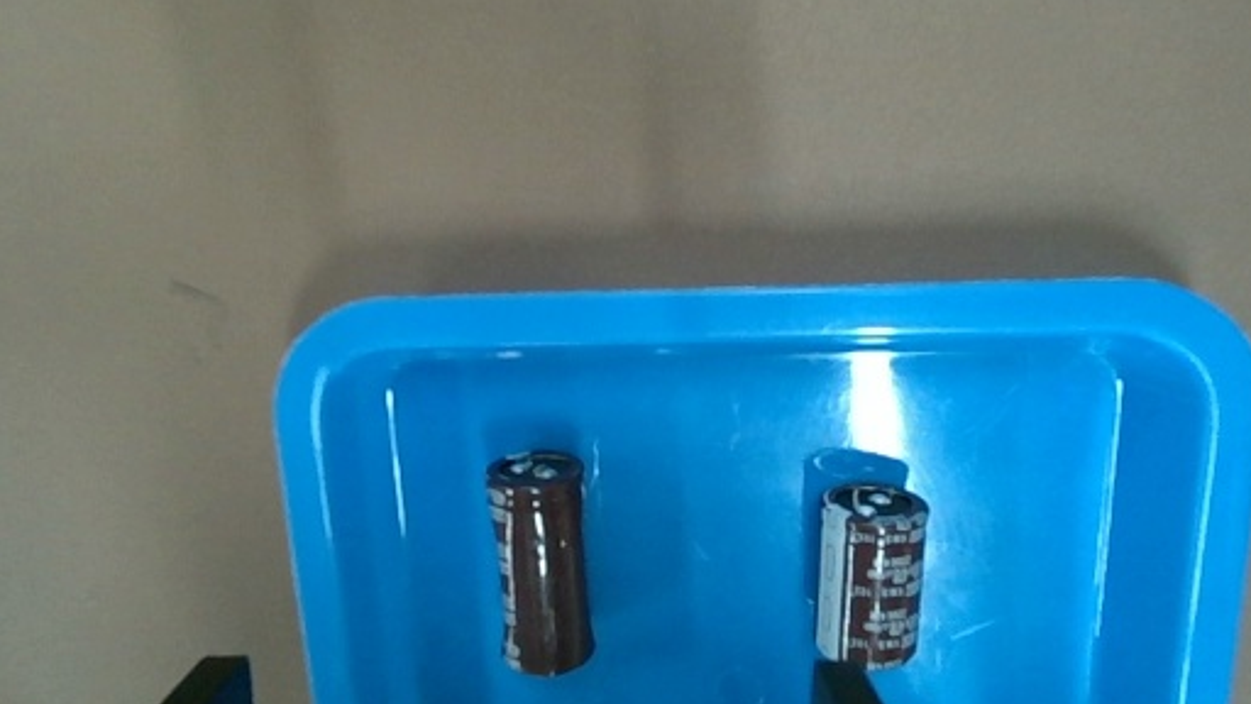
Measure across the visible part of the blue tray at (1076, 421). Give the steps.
True span ≈ 26.1 cm
Opposite edges: (304, 618), (1240, 595)
Span in pixels = √((1240 - 304)² + (618 - 595)²) = 936 px
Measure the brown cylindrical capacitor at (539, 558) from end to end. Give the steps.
True span ≈ 6.5 cm
Opposite edges: (533, 454), (546, 673)
Span in pixels = √((546 - 533)² + (673 - 454)²) = 219 px
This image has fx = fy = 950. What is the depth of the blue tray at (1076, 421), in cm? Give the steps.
Distance = focal length × true span / span in pixels = 950 × 26.1 / 936 = 26.5 cm
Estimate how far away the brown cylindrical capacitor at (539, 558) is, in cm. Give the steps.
Distance = focal length × true span / span in pixels = 950 × 6.5 / 219 = 28.2 cm
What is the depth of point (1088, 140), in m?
0.255
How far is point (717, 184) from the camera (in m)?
0.270
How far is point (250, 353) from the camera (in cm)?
30.1
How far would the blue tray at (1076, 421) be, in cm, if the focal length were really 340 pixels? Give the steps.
Distance = focal length × true span / span in pixels = 340 × 26.1 / 936 = 9.5 cm
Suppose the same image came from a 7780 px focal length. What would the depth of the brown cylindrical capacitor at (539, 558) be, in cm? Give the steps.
Distance = focal length × true span / span in pixels = 7780 × 6.5 / 219 = 230.9 cm
